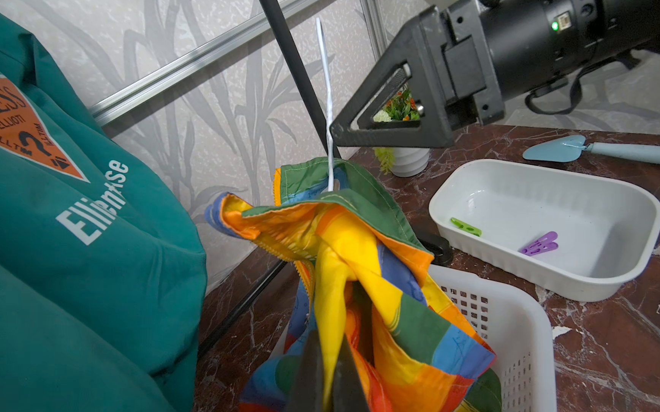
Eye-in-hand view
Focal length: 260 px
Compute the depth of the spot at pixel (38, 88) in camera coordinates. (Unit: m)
0.291
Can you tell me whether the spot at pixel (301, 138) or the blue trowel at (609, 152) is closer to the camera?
blue trowel at (609, 152)
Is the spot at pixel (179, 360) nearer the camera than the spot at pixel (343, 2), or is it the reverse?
spot at pixel (179, 360)
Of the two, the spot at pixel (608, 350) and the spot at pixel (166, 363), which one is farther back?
spot at pixel (608, 350)
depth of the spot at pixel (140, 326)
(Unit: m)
0.200
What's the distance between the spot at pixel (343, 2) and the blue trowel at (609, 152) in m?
0.646
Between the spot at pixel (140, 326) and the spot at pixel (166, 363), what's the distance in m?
0.034
